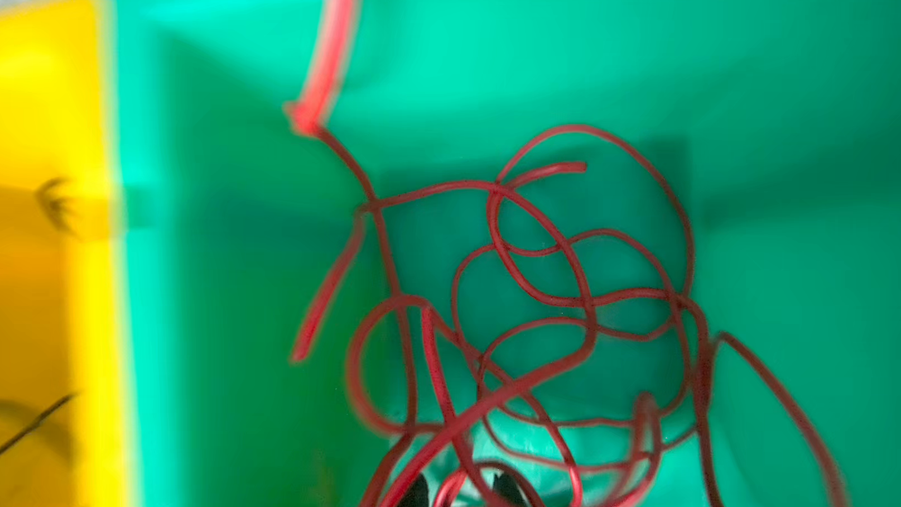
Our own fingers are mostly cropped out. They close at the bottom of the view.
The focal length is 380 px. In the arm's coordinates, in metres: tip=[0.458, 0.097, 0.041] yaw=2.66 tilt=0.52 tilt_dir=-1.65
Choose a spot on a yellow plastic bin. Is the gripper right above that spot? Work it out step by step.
Yellow plastic bin: pixel (13, 319)
Spot straight below the gripper: (468, 455)
Error right in the picture ≈ -0.156 m
Error up in the picture ≈ 0.037 m
Picture right, in the arm's axes = (cos(yaw), sin(yaw)) = (cos(2.66), sin(2.66)) = (-0.886, 0.463)
Picture up, in the arm's axes = (-sin(yaw), cos(yaw)) = (-0.463, -0.886)
Move = error right * picture right + error up * picture up = -0.156 * (-0.886, 0.463) + 0.037 * (-0.463, -0.886) = (0.121, -0.105) m
Target = tip + move = (0.458, 0.097) + (0.121, -0.105) = (0.579, -0.008) m
Distance to move = sqrt(0.121^2 + (-0.105)^2) = 0.160 m
Lined up (within 0.02 m)? 0.160 >= 0.02, so no
